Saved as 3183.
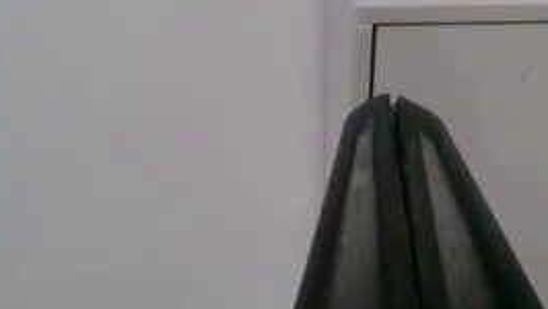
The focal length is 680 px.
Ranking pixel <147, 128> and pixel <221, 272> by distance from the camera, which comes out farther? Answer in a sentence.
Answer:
My answer is pixel <221, 272>.
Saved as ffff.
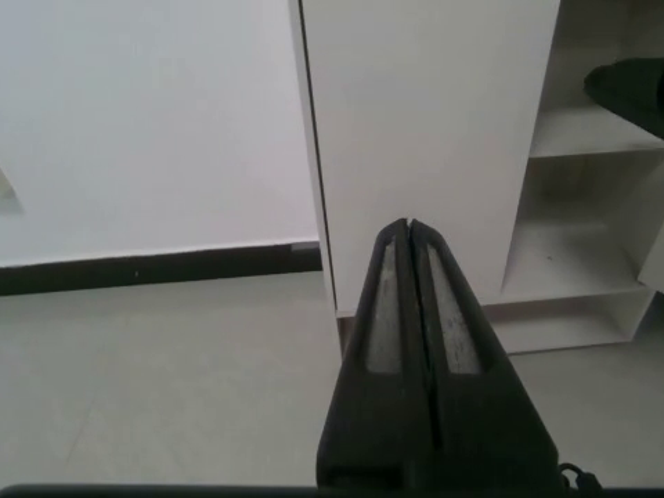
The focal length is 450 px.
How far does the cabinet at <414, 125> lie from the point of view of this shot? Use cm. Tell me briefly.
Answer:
Approximately 48.0 cm.
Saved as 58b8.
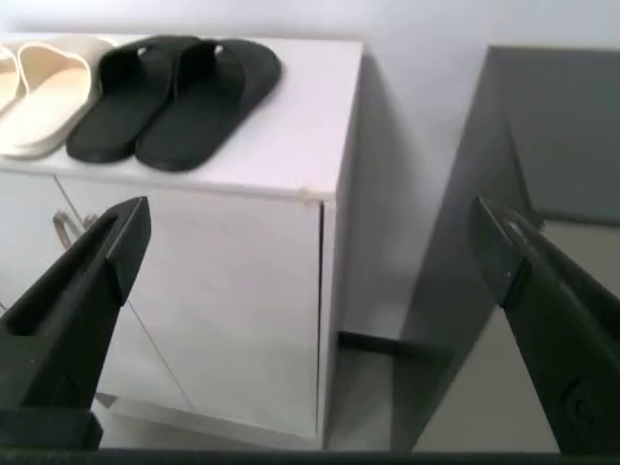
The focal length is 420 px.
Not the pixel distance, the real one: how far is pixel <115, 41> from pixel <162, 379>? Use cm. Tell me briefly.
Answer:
Around 58.2 cm.
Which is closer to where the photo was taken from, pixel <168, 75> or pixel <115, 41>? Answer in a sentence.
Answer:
It's pixel <168, 75>.
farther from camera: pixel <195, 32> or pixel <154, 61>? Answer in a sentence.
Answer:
Pixel <195, 32>, it's more distant.
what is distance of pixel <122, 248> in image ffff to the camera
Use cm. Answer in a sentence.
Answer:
It's roughly 87.4 cm from the lens.
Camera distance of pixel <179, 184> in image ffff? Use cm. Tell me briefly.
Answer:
80.6 cm.
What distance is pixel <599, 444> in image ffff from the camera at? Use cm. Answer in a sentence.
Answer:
The camera is 63.6 cm from pixel <599, 444> in image ffff.
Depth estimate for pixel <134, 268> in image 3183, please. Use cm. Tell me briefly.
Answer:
Roughly 86.5 cm.
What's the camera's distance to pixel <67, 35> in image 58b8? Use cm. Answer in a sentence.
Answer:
Pixel <67, 35> in image 58b8 sits about 53.1 cm away.
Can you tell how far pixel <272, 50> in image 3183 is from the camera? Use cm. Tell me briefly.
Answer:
Somewhere near 66.8 cm.
